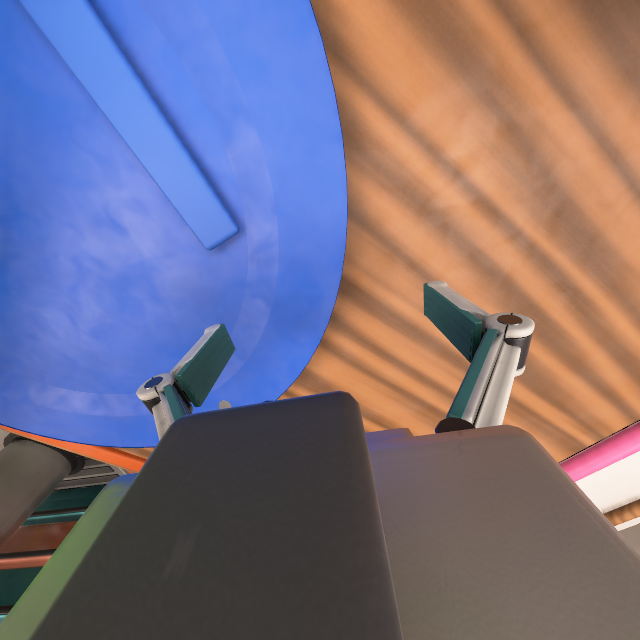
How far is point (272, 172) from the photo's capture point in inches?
6.57

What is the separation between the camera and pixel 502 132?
0.167m

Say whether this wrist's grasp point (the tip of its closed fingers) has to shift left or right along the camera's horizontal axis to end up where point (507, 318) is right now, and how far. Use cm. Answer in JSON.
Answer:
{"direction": "right", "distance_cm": 8.1}

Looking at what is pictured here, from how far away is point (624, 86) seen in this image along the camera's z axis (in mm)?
155

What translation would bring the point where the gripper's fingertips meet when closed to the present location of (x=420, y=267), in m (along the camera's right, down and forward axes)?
(0.089, -0.046, 0.039)

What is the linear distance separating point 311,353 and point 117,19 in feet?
0.849

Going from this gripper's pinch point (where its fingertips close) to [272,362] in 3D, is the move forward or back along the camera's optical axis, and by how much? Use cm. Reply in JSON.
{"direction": "forward", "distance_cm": 7.1}

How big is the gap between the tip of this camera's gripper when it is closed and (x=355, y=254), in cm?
7.3

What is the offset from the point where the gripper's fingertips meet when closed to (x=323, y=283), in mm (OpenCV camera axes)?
(1, -30, 29)

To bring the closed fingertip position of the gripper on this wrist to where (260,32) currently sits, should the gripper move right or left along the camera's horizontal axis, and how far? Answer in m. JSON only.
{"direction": "left", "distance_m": 0.036}

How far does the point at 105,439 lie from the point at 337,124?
1.410 feet

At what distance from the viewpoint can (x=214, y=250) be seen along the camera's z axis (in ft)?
0.664

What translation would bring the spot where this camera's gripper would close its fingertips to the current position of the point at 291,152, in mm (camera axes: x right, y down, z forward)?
(-21, -113, -12)

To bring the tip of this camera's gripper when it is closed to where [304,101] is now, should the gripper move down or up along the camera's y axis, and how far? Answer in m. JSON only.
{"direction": "up", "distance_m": 0.136}

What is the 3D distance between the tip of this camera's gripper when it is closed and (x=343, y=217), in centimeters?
7.8

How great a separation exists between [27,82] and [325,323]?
0.857ft

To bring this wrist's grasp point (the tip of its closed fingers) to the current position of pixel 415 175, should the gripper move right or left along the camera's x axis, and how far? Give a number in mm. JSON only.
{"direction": "right", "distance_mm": 71}

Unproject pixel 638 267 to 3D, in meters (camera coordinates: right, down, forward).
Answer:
(0.284, -0.047, 0.209)

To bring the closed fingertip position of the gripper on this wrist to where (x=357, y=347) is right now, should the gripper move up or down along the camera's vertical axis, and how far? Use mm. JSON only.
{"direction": "down", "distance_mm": 31}

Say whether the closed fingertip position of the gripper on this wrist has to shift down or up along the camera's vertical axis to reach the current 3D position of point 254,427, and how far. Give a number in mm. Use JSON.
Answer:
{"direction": "down", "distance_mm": 16}
